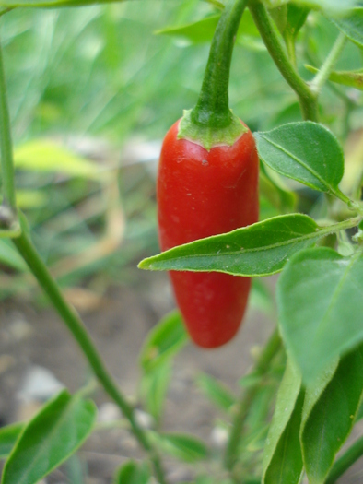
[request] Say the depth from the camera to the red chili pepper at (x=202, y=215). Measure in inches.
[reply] 7.6 in
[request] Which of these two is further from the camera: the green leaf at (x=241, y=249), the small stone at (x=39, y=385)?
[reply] The small stone
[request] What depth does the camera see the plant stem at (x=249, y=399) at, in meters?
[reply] 0.269 m
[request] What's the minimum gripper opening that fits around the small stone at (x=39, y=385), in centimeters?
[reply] 2.0 cm
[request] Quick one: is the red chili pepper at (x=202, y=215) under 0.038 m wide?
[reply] Yes
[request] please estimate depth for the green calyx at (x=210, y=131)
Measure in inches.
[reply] 7.4 in
